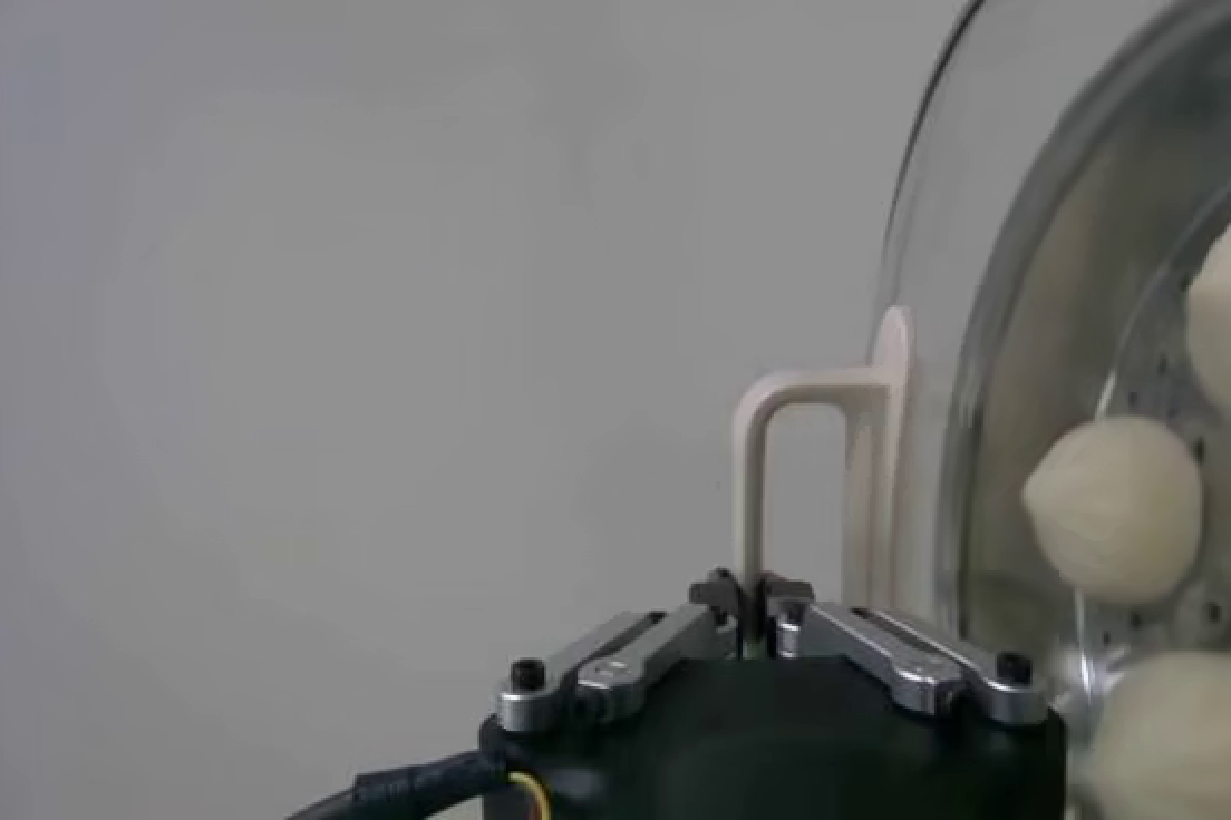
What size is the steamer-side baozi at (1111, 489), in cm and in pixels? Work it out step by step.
Real size ≈ 7.2 cm
Endpoints: (1089, 425), (1151, 599)
Size in pixels = √((1151 - 1089)² + (599 - 425)²) = 185 px
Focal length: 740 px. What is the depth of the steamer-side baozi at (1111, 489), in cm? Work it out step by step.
Depth = focal length × real size / size in pixels = 740 × 7.2 / 185 = 28.8 cm
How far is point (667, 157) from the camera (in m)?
0.509
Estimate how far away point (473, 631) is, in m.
0.575
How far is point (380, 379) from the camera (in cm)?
54.7
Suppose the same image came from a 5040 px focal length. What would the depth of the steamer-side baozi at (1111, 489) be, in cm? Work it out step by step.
Depth = focal length × real size / size in pixels = 5040 × 7.2 / 185 = 196.2 cm
